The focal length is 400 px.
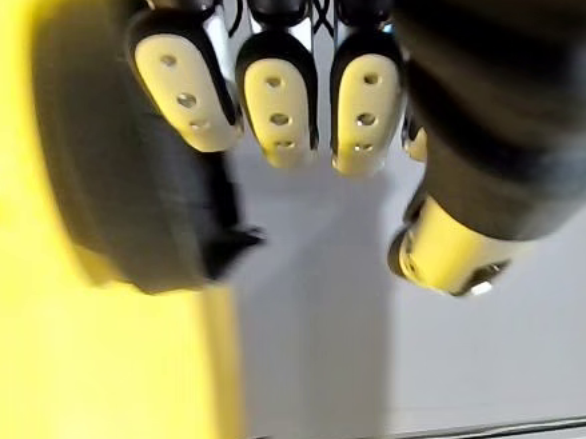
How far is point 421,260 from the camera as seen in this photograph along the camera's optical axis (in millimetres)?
95

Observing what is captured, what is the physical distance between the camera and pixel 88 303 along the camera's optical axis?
181 mm

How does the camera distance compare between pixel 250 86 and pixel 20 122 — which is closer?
pixel 250 86

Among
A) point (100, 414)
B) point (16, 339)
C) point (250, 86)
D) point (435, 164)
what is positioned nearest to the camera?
point (435, 164)

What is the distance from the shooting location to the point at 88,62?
156 millimetres

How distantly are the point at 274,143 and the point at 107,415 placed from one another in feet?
0.491

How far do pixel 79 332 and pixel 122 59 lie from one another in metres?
0.106

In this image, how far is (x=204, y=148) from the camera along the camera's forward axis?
122 millimetres

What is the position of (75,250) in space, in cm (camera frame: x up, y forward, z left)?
(-1.2, 17.4, 8.6)

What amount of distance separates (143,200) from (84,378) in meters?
0.075

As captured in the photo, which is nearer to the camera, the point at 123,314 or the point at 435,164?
the point at 435,164

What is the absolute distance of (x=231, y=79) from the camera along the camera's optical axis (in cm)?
10.6

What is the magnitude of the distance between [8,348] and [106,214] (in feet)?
0.185

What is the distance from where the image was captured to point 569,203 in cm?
6.0

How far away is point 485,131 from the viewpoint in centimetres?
5.8

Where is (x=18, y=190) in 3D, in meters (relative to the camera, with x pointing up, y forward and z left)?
(0.009, 0.142, 0.087)

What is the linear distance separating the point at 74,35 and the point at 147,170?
54 mm

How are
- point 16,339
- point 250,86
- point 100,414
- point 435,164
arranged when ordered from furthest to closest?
point 100,414
point 16,339
point 250,86
point 435,164

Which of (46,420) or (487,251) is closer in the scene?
(487,251)

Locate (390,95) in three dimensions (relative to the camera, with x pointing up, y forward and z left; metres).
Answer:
(0.030, 0.095, -0.023)

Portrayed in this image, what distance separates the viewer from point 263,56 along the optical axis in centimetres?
9.4

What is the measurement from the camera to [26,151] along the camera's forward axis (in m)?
0.148

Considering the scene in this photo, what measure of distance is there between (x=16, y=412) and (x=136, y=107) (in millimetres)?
105
